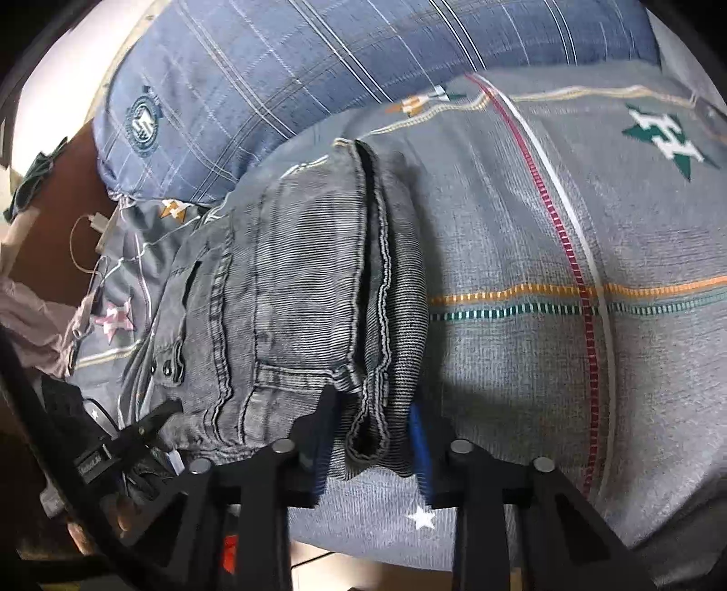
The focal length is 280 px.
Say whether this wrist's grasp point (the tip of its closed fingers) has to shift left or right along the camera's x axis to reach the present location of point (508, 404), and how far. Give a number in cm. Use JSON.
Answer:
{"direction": "right", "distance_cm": 5.7}

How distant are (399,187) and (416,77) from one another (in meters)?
0.30

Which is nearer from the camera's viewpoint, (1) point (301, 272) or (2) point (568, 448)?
(2) point (568, 448)

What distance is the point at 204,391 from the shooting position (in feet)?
0.52

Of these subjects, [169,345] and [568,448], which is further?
[169,345]

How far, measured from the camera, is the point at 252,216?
0.514 ft

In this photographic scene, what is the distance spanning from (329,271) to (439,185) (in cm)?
9.2

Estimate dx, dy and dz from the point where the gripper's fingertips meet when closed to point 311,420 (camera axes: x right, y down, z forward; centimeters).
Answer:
(-2.0, 0.0, -3.7)

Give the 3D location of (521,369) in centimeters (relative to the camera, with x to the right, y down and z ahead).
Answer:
(6.4, 2.3, 10.0)

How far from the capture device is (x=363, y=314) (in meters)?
0.11

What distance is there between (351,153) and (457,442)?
137mm

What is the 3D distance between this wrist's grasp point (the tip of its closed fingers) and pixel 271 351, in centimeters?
5.3

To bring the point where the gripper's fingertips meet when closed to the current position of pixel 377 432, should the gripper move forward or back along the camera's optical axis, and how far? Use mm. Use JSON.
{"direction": "back", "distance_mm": 28}

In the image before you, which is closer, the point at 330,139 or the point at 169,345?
the point at 169,345

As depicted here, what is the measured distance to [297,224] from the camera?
134 millimetres

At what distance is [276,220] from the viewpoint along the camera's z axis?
5.61 inches

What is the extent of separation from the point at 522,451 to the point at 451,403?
1.50 inches

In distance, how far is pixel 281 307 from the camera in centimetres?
13.6

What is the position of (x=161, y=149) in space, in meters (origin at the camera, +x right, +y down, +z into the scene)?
(-0.418, -0.338, 0.386)

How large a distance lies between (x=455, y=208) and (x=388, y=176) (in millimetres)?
43

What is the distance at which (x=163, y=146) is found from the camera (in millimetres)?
380

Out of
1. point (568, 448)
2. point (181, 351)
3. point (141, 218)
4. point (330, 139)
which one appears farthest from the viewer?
point (141, 218)

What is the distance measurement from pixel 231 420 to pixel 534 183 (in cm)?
22.0

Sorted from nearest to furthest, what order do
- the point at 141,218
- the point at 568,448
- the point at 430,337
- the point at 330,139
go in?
the point at 568,448 → the point at 430,337 → the point at 330,139 → the point at 141,218

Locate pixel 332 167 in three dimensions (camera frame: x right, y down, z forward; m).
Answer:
(-0.017, -0.077, 0.133)

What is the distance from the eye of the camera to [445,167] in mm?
161

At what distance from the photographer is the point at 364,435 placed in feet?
0.34
